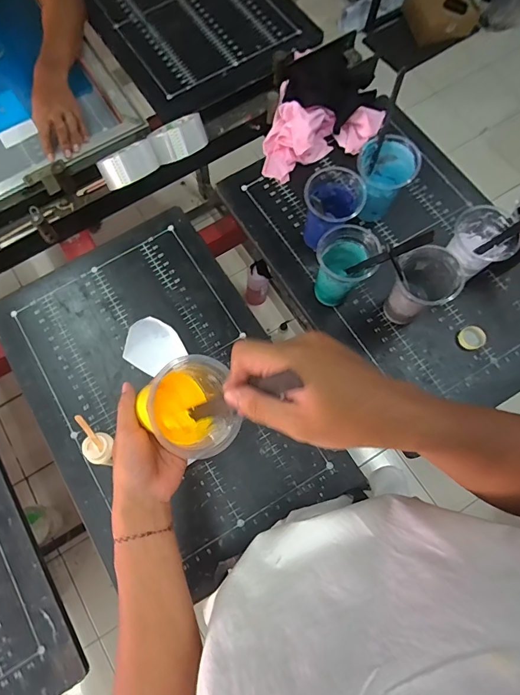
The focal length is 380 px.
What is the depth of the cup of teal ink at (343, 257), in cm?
60.0
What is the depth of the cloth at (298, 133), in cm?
71.8
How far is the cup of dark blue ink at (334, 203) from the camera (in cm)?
61.8
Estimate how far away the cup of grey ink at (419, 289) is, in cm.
57.9
